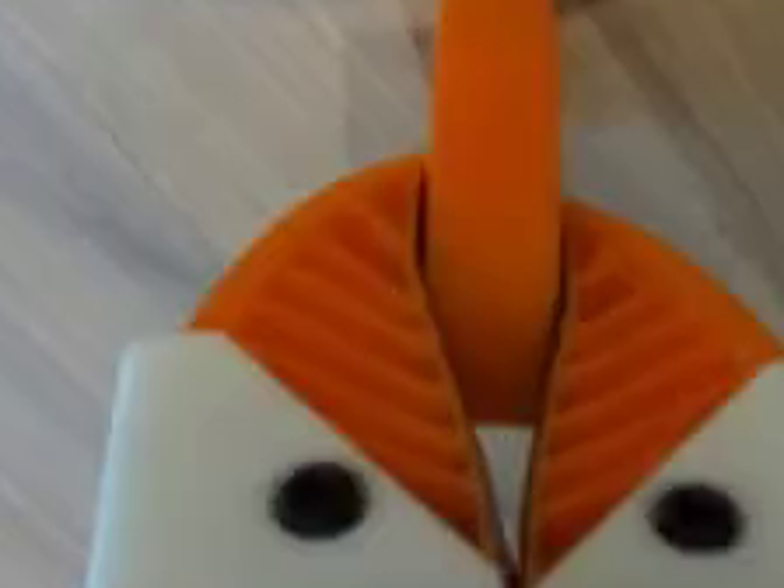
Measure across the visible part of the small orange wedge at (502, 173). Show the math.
Real size ≈ 2.0 cm
Edges: (425, 173), (561, 173)
Size in pixels = 561 − 425 = 136 px
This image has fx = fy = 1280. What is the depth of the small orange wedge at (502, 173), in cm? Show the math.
Depth = focal length × real size ÷ size in pixels = 1280 × 2.0 ÷ 136 = 18.8 cm
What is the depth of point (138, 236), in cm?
27.0
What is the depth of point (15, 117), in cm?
25.6
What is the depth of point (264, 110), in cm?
25.4
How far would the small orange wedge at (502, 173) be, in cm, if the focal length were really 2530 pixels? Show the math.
Depth = focal length × real size ÷ size in pixels = 2530 × 2.0 ÷ 136 = 37.2 cm
